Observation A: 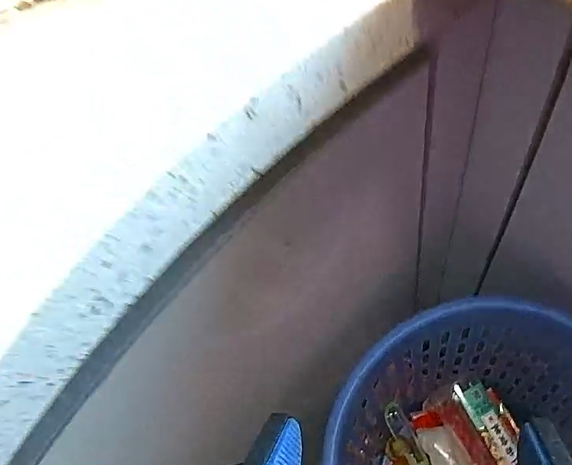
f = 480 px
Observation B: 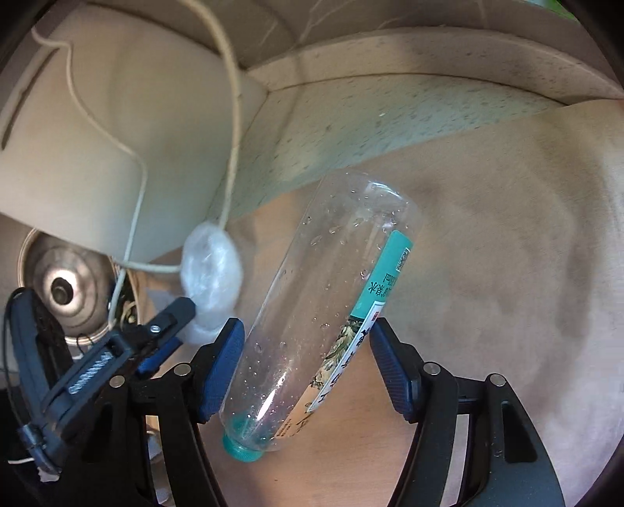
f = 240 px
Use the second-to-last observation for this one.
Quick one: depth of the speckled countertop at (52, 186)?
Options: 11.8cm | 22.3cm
11.8cm
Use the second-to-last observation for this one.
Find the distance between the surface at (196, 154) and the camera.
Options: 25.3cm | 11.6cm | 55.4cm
11.6cm
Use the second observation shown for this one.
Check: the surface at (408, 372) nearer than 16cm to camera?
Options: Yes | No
Yes
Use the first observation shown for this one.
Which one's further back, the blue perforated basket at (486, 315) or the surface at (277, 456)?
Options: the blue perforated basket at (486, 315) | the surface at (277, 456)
the blue perforated basket at (486, 315)
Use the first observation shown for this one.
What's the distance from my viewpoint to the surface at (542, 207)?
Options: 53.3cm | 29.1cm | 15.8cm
29.1cm
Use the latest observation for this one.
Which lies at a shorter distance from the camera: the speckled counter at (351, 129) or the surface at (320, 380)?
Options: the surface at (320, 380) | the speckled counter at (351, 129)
the surface at (320, 380)
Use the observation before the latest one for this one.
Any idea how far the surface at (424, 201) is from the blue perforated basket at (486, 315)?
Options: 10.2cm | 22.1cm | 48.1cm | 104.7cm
10.2cm
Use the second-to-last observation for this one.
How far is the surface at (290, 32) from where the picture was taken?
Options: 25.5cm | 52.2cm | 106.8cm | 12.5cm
12.5cm
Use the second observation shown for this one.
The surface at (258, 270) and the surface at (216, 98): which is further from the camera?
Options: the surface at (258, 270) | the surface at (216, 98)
the surface at (216, 98)
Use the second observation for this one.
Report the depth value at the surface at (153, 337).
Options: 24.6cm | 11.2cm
11.2cm
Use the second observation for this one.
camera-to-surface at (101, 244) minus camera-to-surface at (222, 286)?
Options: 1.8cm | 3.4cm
3.4cm
